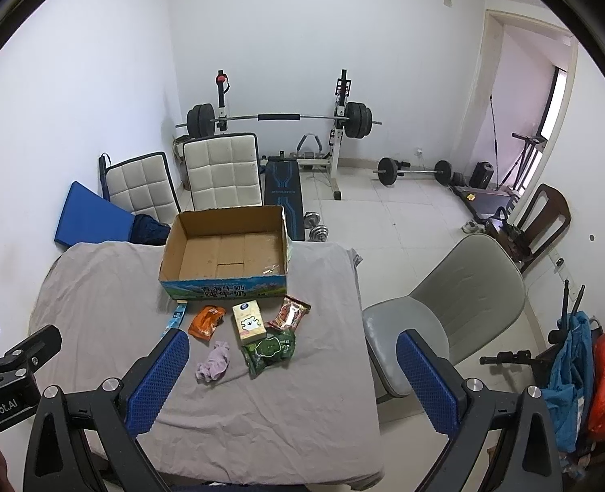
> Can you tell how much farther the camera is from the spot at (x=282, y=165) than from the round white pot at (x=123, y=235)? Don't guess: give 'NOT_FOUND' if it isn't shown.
NOT_FOUND
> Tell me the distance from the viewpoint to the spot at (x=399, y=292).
150 centimetres
